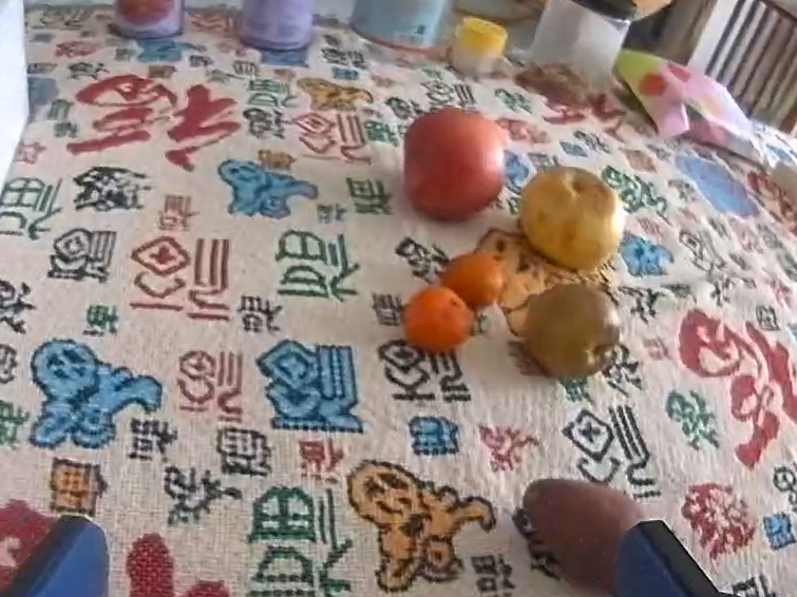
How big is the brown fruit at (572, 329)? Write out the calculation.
Actual size ≈ 4.9 cm
Edges: (532, 357), (612, 303)
Size in the image = √((612 − 532)² + (357 − 303)²) = 97 px
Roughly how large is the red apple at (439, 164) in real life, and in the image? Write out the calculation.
Actual size ≈ 6.0 cm
Edges: (403, 164), (504, 164)
Size in the image = 504 − 403 = 101 px
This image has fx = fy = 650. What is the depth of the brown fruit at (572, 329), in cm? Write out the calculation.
Distance = focal length × actual size / size in the image = 650 × 4.9 / 97 = 32.8 cm
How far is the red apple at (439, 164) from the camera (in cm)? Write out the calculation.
Distance = focal length × actual size / size in the image = 650 × 6.0 / 101 = 38.6 cm
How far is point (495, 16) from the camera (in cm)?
205.5
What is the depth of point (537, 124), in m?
0.540
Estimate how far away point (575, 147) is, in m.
0.528
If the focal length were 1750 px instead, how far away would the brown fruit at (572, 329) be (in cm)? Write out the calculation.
Distance = focal length × actual size / size in the image = 1750 × 4.9 / 97 = 88.4 cm
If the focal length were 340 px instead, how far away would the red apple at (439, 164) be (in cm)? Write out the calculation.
Distance = focal length × actual size / size in the image = 340 × 6.0 / 101 = 20.2 cm
